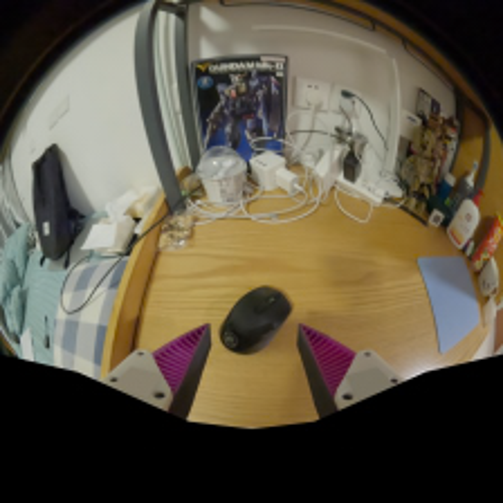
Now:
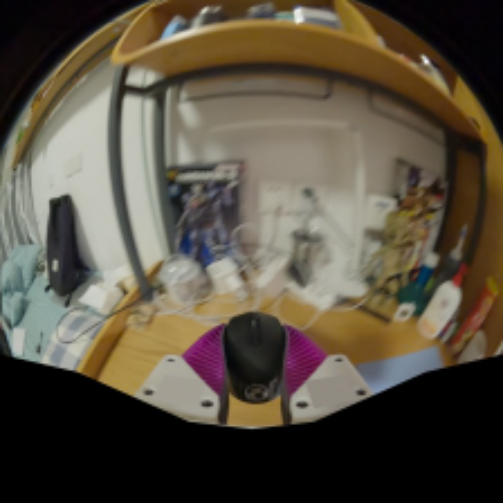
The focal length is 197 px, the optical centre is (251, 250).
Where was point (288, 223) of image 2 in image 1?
[328, 120]
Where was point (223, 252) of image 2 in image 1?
[264, 146]
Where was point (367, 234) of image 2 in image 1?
[400, 142]
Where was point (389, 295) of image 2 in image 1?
[423, 200]
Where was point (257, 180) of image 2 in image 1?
[295, 77]
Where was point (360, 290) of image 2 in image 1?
[399, 191]
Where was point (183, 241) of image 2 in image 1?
[212, 138]
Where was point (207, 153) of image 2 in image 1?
[238, 51]
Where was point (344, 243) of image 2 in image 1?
[377, 146]
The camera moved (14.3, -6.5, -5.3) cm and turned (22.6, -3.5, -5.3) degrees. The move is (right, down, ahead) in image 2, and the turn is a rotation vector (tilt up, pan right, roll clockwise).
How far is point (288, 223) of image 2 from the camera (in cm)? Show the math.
Match in image 1: (328, 120)
Lens distortion: too large to triangulate
Depth by eye ≈ 52.6 cm
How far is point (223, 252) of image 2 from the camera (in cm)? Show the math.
Match in image 1: (264, 146)
Lens distortion: too large to triangulate
Depth by eye ≈ 51.1 cm
